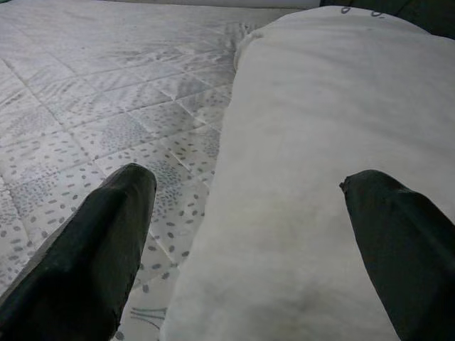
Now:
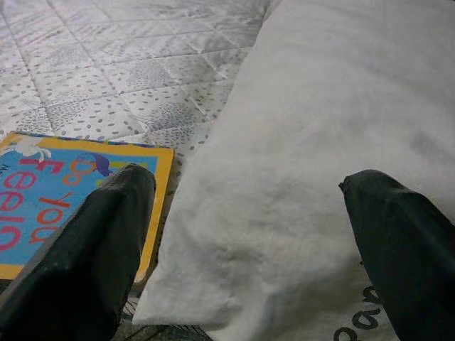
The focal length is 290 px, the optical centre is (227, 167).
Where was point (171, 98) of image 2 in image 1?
[151, 156]
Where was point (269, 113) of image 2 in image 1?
[273, 193]
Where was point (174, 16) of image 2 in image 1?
[142, 62]
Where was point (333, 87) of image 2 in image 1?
[339, 155]
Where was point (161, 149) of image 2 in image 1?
hidden
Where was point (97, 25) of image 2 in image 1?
[61, 83]
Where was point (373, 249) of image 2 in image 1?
on the gripper
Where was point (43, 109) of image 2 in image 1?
[7, 192]
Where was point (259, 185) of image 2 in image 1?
[278, 294]
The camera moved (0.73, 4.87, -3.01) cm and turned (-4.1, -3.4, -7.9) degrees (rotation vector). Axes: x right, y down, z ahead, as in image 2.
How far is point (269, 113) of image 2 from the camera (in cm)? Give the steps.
Match in image 1: (273, 193)
Lens distortion: small
With the camera's turn undone = (273, 193) rotated by (4.1, 3.4, 7.9) degrees = (288, 180)
Disparity in y = 180 - 113 = 67 px
Pixels from centre = 180 - 167 = 13 px
Depth = (focal length × move down - pixels from centre × move ahead) / disparity = (290 × 4.87 - 13 × (-3.01)) / 67 = (1412.3 - (-39.13)) / 67 = 1451.43 / 67 = 21.7 cm
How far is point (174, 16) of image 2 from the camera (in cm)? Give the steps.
Match in image 1: (142, 62)
Lens distortion: small
With the camera's turn undone = (142, 62) rotated by (4.1, 3.4, 7.9) degrees = (175, 30)
Disparity in y = 30 - 16 = 14 px
Pixels from centre = 30 - 167 = -137 px
Depth = (focal length × move down - pixels from centre × move ahead) / disparity = (290 × 4.87 - (-137) × (-3.01)) / 14 = (1412.3 - 412.37) / 14 = 999.93 / 14 = 71.4 cm
